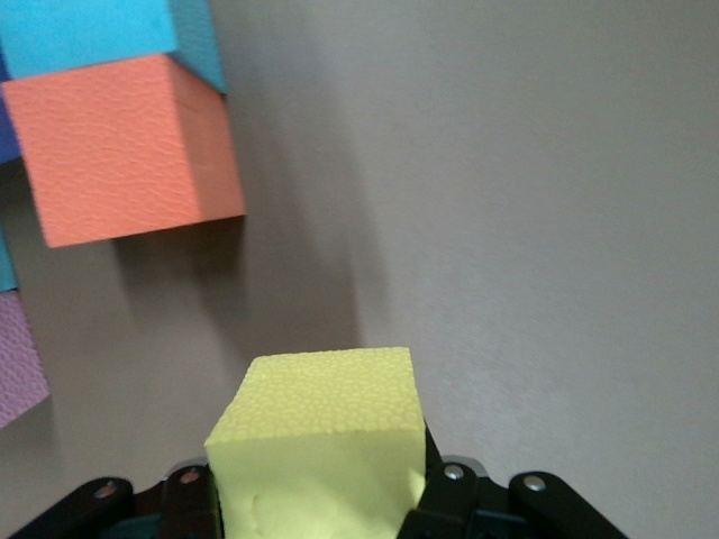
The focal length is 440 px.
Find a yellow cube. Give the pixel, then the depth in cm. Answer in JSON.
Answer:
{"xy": [322, 441], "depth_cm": 11.2}

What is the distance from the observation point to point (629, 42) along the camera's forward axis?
0.680 feet

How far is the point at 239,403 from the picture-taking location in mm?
133

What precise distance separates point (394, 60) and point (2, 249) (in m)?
0.218

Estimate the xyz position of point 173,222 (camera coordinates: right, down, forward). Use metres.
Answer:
(-0.068, -0.018, 0.157)

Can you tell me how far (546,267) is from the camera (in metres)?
0.224

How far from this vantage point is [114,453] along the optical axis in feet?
0.781

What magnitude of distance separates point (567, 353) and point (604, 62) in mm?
147

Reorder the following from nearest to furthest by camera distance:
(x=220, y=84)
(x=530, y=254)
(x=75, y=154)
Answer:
1. (x=75, y=154)
2. (x=220, y=84)
3. (x=530, y=254)

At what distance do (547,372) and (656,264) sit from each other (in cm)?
7.9

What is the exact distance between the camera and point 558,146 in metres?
0.215

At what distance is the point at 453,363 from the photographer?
23.2 cm

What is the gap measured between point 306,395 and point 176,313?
123 mm

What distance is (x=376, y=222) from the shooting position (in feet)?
0.721

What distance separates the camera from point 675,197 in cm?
21.9

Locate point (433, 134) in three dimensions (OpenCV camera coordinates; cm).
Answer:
(3.5, -6.7, 21.3)

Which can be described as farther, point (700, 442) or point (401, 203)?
point (700, 442)

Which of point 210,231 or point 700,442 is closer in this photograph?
point 210,231
